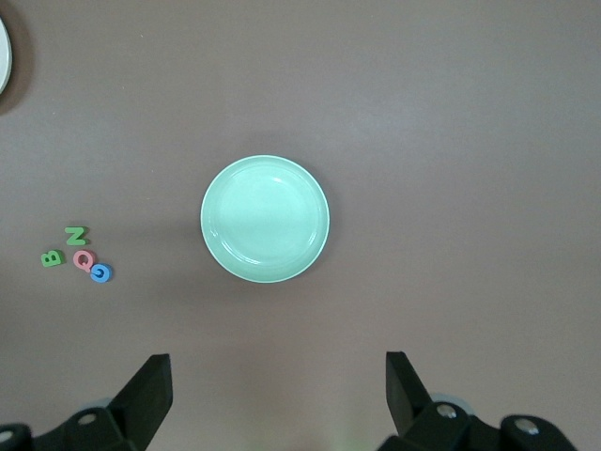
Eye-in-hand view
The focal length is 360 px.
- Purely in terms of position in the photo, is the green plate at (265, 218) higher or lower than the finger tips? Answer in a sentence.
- The green plate at (265, 218) is higher in the photo.
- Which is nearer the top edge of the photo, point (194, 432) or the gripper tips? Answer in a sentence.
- The gripper tips are closer to the top edge than point (194, 432).
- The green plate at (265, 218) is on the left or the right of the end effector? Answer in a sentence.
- To bring the tool in line with the green plate at (265, 218), nudge it left.
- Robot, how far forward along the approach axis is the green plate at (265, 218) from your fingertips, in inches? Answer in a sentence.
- Only counting the approach direction, the green plate at (265, 218) is forward of the fingertip plane by 16.6 inches.
